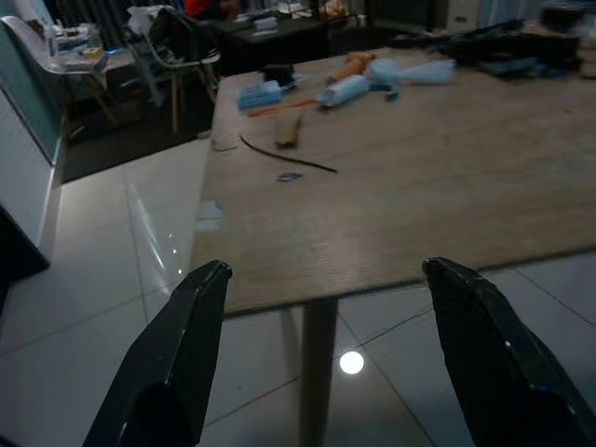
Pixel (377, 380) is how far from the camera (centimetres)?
102.5
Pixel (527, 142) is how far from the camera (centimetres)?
43.8
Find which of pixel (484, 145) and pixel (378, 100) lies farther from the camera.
pixel (378, 100)
